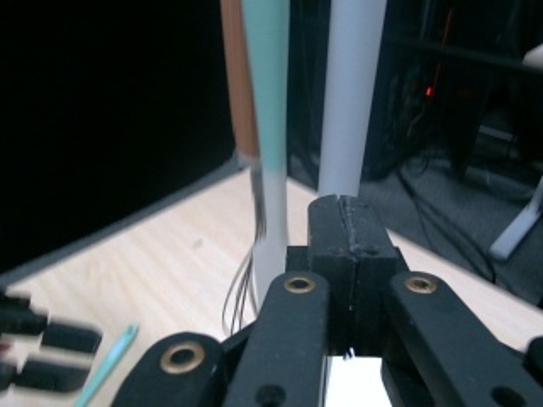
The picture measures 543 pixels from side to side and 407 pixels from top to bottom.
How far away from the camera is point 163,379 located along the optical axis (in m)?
0.052

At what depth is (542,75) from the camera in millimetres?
822

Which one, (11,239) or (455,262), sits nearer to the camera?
(11,239)

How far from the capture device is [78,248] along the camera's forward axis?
4.336 feet

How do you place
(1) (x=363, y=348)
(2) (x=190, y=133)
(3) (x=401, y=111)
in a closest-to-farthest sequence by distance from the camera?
(1) (x=363, y=348), (2) (x=190, y=133), (3) (x=401, y=111)

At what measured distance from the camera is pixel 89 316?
1.559 ft

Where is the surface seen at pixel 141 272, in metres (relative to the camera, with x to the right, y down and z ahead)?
(-0.178, 0.095, 0.531)

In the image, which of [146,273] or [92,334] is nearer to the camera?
[92,334]

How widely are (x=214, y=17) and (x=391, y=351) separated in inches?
59.97

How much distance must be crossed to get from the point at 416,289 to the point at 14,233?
136.1cm

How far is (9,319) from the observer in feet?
0.949

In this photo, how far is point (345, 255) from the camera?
77 mm

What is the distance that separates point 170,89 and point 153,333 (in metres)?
1.107

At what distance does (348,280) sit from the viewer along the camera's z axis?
0.078 metres

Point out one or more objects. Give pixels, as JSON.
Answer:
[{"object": "teal handle", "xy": [275, 94]}]

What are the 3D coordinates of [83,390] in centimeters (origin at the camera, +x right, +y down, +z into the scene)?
(-19.0, 19.2, 39.5)

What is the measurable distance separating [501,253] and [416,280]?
1.494m

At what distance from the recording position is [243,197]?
66.2 centimetres
